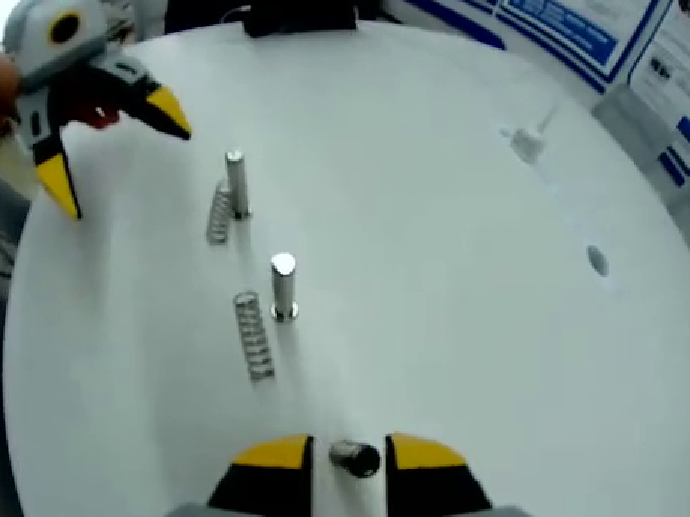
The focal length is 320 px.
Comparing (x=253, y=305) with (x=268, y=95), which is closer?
(x=253, y=305)

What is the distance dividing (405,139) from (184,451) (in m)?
0.34

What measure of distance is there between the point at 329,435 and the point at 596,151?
70.4 cm

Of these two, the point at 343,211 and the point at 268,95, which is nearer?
the point at 343,211

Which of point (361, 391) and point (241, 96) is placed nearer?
point (361, 391)

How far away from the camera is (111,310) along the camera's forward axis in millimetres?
174

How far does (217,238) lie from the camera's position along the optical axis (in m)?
0.21

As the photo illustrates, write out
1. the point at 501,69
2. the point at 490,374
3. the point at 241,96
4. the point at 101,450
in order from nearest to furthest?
1. the point at 101,450
2. the point at 490,374
3. the point at 241,96
4. the point at 501,69

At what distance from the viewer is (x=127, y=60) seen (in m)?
0.17

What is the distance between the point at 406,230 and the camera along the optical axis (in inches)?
9.79

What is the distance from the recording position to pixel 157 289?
18.9cm

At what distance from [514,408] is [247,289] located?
203 mm

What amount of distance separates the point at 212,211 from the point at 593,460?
0.37 m

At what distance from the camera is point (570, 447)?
16.8cm

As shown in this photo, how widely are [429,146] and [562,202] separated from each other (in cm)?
18.8

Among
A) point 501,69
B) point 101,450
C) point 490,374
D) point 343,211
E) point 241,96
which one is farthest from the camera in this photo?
point 501,69

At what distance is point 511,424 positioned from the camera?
175 mm

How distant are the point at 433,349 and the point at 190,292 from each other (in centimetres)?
16.6

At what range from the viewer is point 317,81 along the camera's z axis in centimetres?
36.8

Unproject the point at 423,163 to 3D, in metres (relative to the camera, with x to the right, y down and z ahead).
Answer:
(0.077, -0.097, 0.302)

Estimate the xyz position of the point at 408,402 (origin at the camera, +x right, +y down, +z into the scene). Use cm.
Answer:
(3.9, 8.7, 17.6)

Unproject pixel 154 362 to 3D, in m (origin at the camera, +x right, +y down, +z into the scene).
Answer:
(-0.118, 0.061, 0.162)

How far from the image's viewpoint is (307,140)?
292 mm
